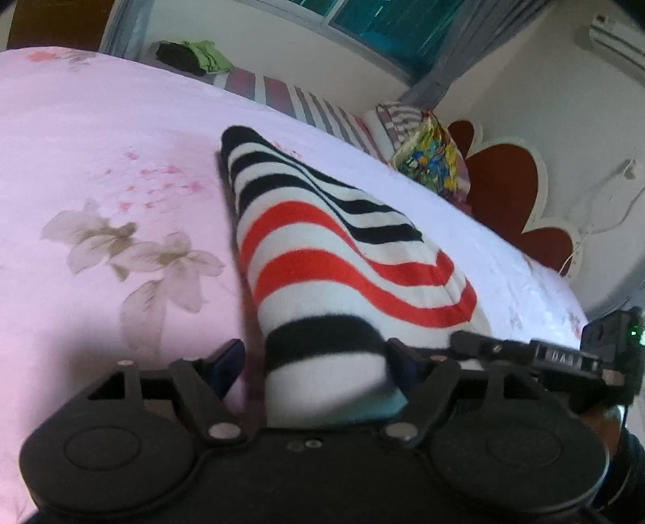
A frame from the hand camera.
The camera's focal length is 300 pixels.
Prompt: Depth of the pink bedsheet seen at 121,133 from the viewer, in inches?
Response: 8.1 in

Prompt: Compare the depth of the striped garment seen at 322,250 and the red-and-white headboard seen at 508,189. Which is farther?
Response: the red-and-white headboard

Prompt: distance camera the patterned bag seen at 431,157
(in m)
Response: 1.356 m

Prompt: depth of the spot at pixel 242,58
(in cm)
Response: 135.0 cm

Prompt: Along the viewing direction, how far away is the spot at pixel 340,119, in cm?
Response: 155.7 cm

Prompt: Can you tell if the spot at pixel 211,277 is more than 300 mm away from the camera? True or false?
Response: false

